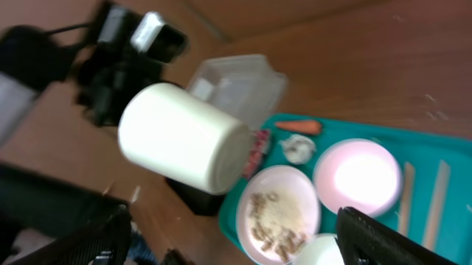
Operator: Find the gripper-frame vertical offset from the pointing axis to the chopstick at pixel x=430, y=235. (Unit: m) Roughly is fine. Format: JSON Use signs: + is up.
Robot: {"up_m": -0.17}
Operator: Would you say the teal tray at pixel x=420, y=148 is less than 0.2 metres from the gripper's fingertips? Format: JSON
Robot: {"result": false}
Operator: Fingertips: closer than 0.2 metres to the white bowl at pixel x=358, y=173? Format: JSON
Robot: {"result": false}
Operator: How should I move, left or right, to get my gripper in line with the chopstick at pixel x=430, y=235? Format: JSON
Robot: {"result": "right"}
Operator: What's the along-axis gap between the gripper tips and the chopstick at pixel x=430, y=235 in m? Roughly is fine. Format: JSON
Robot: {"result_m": 0.15}
